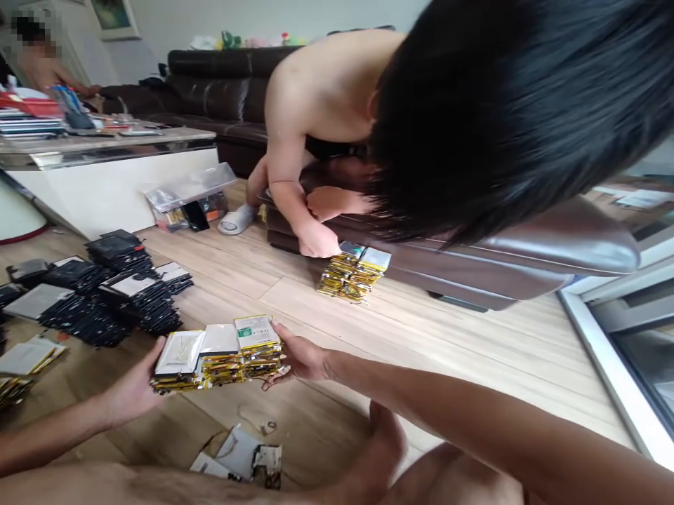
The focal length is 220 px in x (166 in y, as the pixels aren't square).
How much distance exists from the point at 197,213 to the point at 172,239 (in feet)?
0.571

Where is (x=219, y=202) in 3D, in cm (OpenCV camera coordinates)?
(-52.6, -30.2, 89.7)

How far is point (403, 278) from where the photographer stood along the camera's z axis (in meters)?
0.776

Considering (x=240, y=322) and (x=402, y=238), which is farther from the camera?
(x=240, y=322)

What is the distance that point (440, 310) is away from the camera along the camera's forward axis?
29.13 inches

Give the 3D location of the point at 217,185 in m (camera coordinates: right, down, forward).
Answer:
(-0.473, -0.360, 0.794)

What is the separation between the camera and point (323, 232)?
1.502ft

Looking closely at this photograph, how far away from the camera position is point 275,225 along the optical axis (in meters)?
0.692

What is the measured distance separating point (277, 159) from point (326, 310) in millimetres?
530

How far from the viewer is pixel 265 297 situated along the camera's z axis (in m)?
0.616

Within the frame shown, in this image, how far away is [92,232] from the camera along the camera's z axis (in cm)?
56.1

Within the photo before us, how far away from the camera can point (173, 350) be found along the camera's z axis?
1.012ft

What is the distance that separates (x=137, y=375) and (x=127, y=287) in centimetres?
18.6

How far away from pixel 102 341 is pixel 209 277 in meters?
0.315

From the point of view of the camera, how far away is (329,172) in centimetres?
67.1

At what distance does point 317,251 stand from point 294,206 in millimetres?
145

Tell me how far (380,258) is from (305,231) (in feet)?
0.792

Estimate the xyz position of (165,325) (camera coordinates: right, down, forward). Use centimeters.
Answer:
(-38.7, 22.3, 42.4)

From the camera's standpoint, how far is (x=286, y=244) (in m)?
0.761
